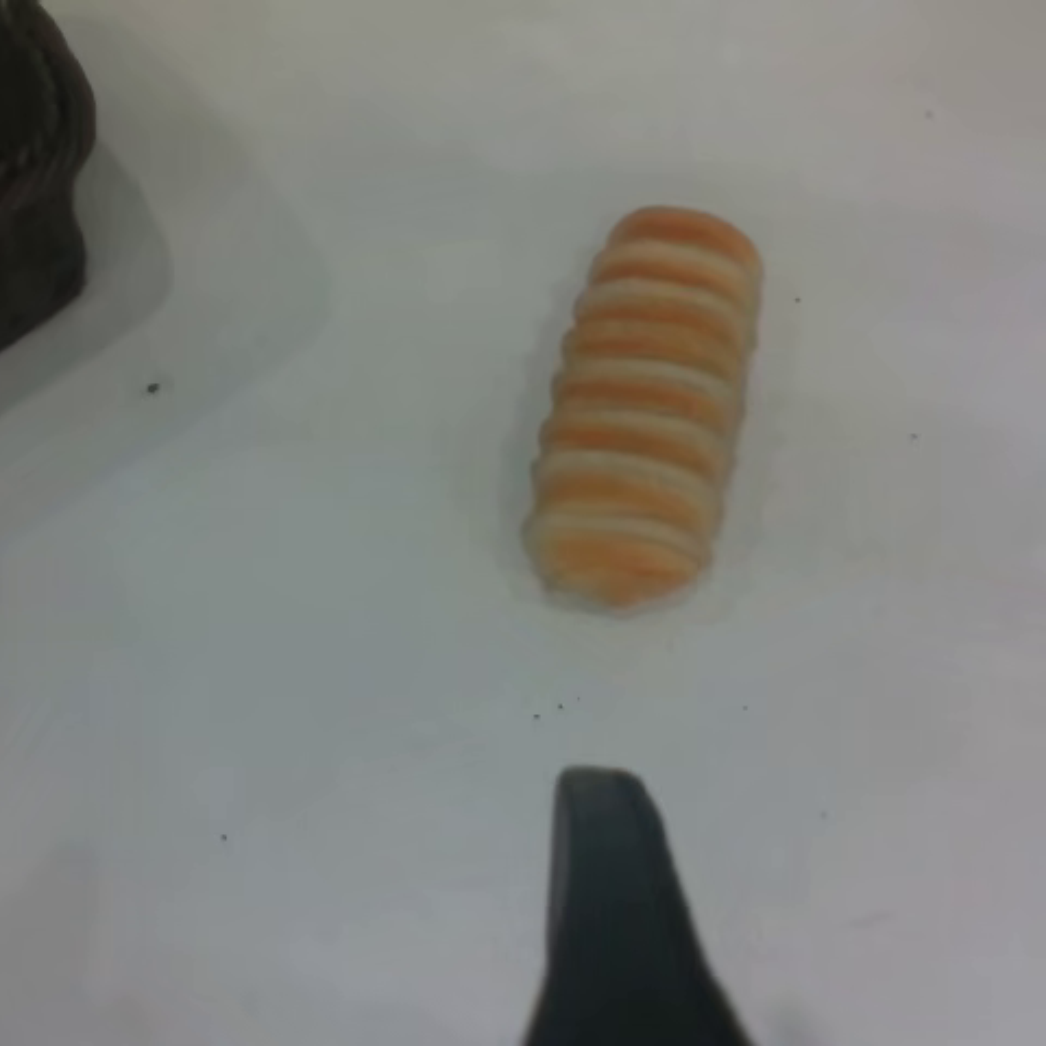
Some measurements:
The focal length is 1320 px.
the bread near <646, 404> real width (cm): 6
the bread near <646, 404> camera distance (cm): 44
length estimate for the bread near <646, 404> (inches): 6
